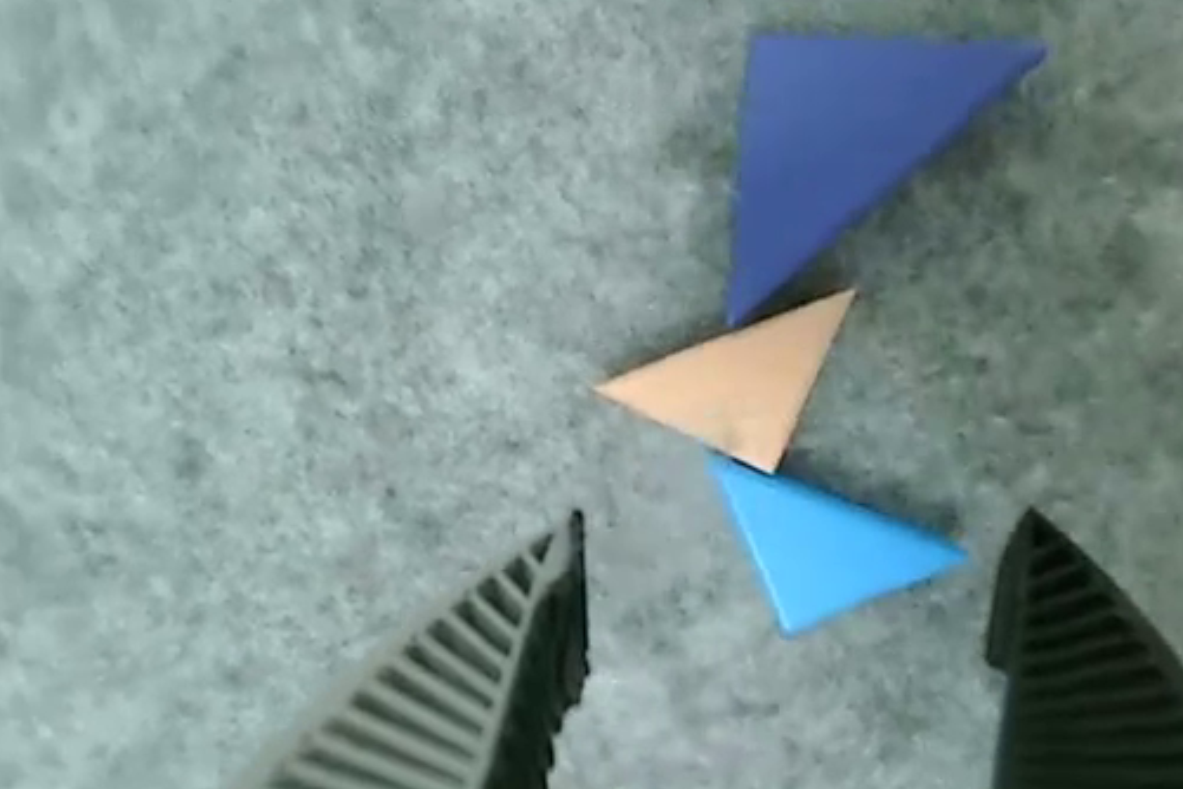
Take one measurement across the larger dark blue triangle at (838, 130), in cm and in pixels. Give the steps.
Physical span: about 3.3 cm
Opposite edges: (757, 38), (891, 190)
Span in pixels = sqrt((891 - 757)^2 + (190 - 38)^2) = 203 px
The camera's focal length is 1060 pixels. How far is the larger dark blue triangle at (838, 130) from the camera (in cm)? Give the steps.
Distance from the camera = focal length * physical span / span in pixels = 1060 * 3.3 / 203 = 17.2 cm
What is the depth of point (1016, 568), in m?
0.117
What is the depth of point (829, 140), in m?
0.172
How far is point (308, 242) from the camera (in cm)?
18.9
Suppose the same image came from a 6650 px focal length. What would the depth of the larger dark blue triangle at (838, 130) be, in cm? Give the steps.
Distance from the camera = focal length * physical span / span in pixels = 6650 * 3.3 / 203 = 108.1 cm
